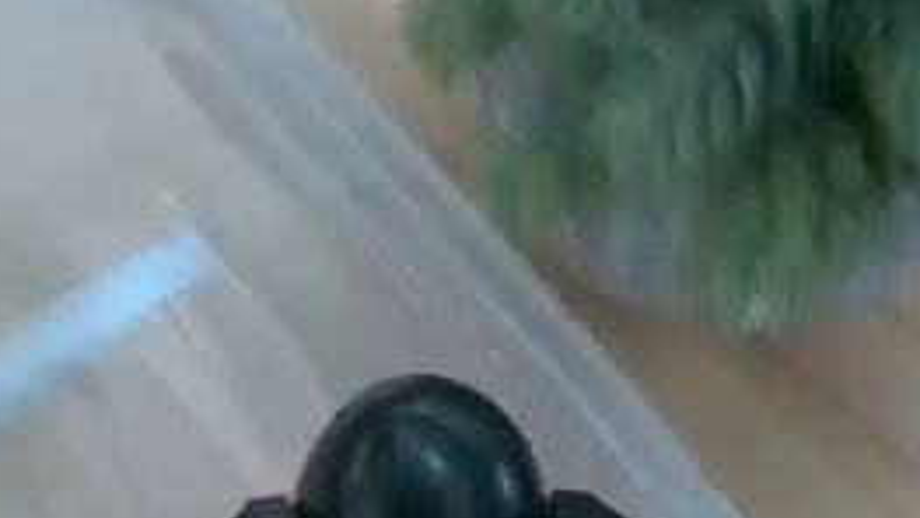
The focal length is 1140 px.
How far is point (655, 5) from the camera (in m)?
0.130
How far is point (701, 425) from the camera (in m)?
0.212
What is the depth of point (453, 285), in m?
0.170
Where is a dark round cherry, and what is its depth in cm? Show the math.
Position in the image: (421, 505)
Edge pixels: (295, 512), (547, 512)
Apparent size = 547 − 295 = 252 px
Physical size ≈ 2.3 cm
Depth = focal length × physical size / apparent size = 1140 × 2.3 / 252 = 10.4 cm
